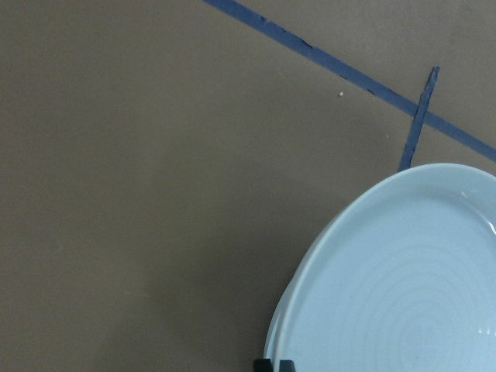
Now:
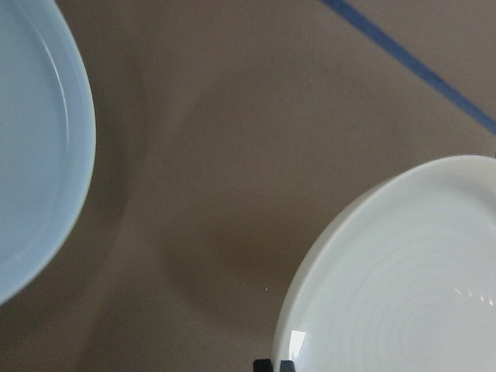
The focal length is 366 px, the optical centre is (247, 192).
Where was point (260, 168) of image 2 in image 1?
out of view
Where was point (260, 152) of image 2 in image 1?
out of view
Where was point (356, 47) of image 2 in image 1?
out of view
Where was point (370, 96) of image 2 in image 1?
out of view
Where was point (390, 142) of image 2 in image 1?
out of view
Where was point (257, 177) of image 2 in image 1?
out of view
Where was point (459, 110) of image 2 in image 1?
out of view
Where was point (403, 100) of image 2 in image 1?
out of view
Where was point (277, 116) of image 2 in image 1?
out of view
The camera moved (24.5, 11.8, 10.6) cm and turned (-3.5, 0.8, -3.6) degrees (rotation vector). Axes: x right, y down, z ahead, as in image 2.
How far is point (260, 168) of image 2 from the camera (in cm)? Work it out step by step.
Same point in image 1: out of view, so can't triangulate
Estimated depth ≈ 23.8 cm
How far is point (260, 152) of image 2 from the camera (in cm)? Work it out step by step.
Same point in image 1: out of view, so can't triangulate
Estimated depth ≈ 23.7 cm
